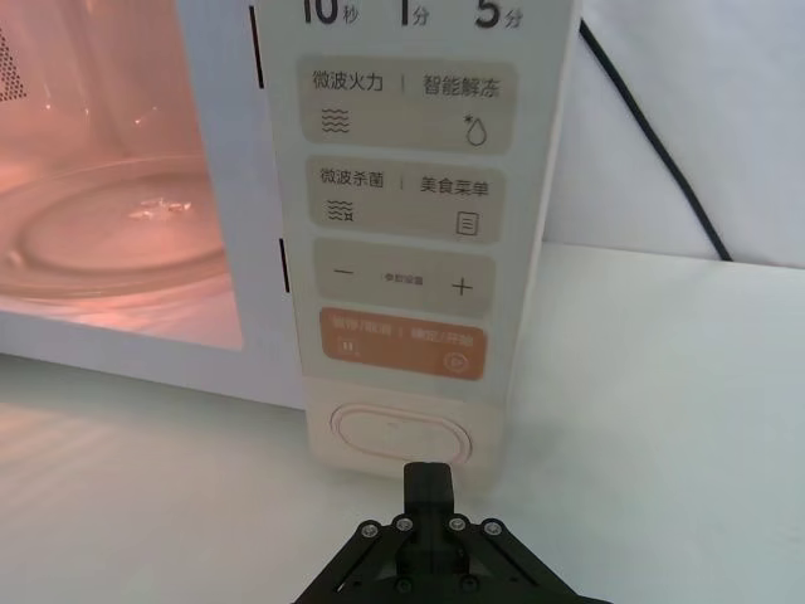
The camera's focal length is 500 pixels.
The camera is 7.5 inches above the work surface.
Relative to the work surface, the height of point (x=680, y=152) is 3.6 inches.
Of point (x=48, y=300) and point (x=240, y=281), point (x=240, y=281) is higher.
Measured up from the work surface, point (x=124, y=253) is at 2.1 inches.
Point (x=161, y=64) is 5.5 inches above the work surface.
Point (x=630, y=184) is 2.5 inches above the work surface.
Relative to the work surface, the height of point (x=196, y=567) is 0.0 inches.
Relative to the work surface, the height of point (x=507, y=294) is 4.5 inches.
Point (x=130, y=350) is 1.5 inches above the work surface.
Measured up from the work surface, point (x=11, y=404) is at 0.0 inches.
